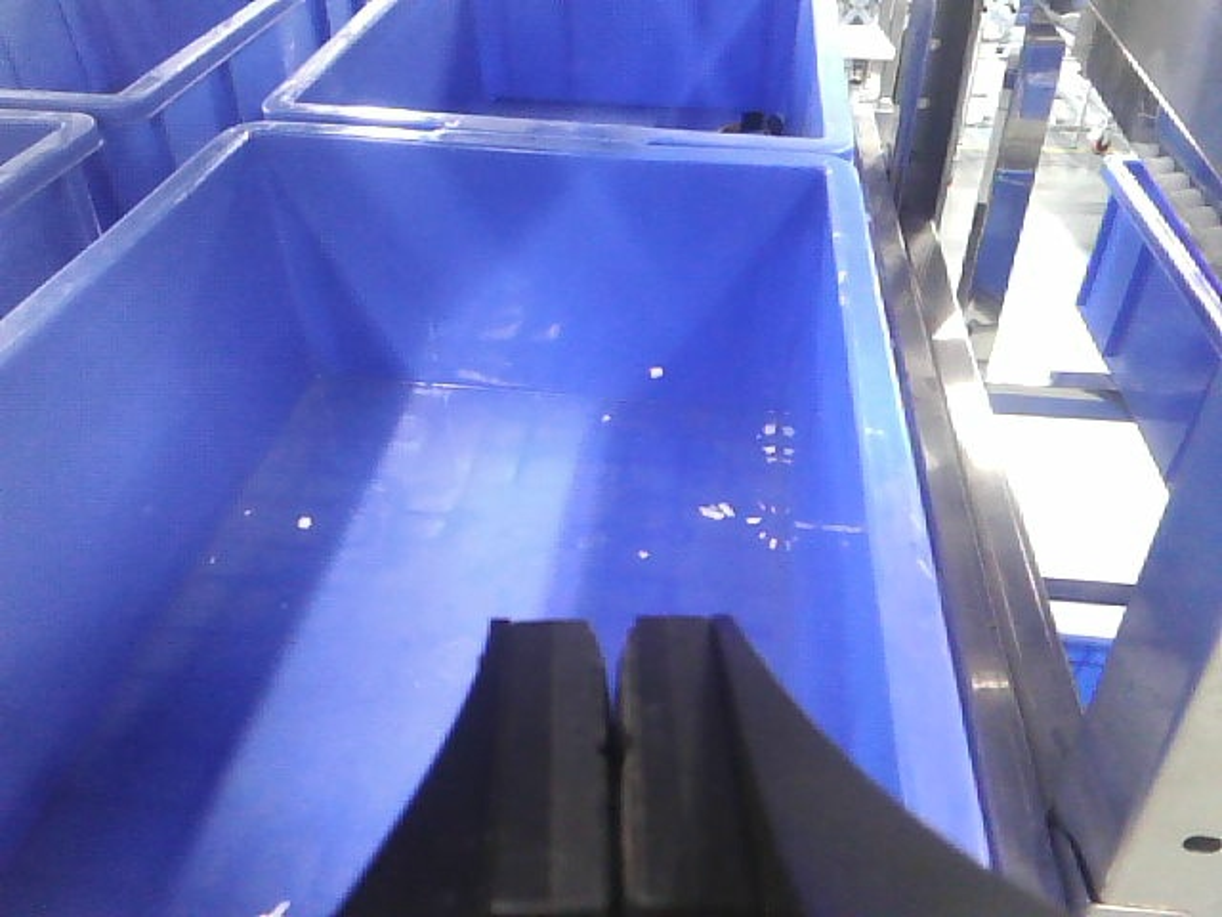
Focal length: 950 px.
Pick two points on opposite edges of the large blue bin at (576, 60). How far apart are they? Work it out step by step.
Real size ≈ 33.6 cm
Edge pixels: (327, 45), (845, 78)
Apparent size = √((845 - 327)² + (78 - 45)²) = 519 px
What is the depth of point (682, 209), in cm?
52.7
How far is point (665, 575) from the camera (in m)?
0.492
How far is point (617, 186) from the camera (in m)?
0.524
